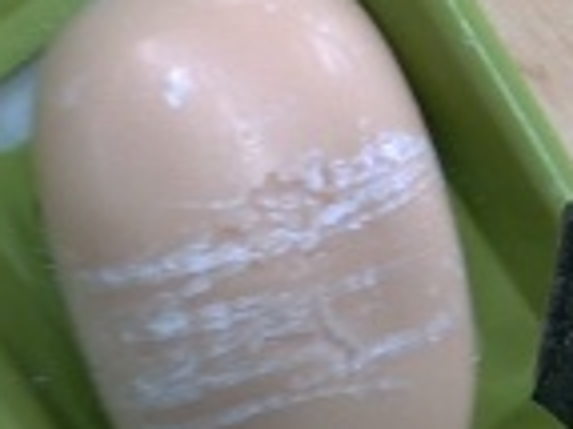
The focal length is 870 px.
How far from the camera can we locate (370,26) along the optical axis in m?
0.129

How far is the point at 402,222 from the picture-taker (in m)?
0.125

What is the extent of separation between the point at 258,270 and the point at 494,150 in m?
0.043

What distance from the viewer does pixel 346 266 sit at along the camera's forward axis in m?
0.122

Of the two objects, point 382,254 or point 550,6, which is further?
point 550,6

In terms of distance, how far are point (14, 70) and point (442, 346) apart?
77 mm

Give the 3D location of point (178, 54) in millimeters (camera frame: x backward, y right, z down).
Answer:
(-115, -15, -21)

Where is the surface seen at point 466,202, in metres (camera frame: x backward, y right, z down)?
(-0.154, 0.030, -0.002)

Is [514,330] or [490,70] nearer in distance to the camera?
[490,70]

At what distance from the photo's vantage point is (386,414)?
0.127 meters

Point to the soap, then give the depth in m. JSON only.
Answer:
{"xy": [254, 250], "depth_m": 0.118}

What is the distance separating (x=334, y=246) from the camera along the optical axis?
0.397 ft

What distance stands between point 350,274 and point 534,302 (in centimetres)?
4.9

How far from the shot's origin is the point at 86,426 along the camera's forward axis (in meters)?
0.137

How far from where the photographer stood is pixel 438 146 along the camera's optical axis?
148 millimetres

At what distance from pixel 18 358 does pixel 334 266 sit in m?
0.051

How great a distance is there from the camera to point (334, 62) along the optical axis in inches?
4.79

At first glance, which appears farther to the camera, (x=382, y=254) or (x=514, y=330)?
(x=514, y=330)
